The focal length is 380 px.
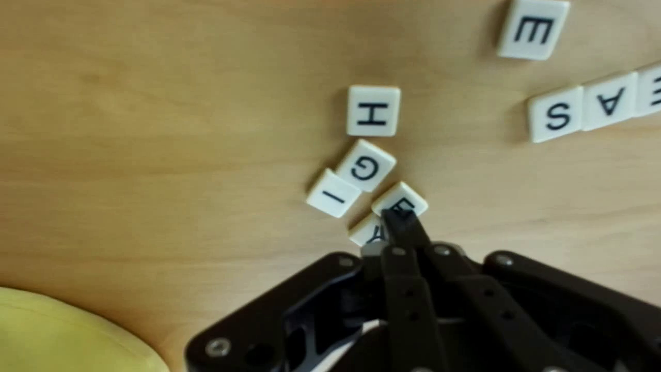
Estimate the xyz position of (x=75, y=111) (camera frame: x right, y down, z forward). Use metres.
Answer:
(-0.097, -0.029, 0.142)

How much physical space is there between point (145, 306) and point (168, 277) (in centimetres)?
2.9

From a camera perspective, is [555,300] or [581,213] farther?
[581,213]

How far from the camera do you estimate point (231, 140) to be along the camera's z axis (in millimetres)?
152

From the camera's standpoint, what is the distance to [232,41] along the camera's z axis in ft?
0.426

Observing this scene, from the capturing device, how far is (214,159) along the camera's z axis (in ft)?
0.514

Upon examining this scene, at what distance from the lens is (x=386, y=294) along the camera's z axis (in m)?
0.098

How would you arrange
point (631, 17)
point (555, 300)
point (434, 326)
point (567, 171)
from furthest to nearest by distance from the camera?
point (567, 171) → point (631, 17) → point (555, 300) → point (434, 326)

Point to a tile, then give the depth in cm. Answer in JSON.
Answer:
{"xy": [610, 101], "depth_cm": 14.3}

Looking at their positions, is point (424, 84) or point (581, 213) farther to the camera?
point (581, 213)

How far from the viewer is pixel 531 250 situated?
0.192 metres

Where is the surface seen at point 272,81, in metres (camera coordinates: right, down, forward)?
(-0.022, -0.039, 0.139)

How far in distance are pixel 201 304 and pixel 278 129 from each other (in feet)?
0.386

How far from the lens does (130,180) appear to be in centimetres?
16.1

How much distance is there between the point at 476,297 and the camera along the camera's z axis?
9.5 cm

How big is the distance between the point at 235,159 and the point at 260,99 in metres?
0.029

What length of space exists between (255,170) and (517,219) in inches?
4.88

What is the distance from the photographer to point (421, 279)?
10.4cm
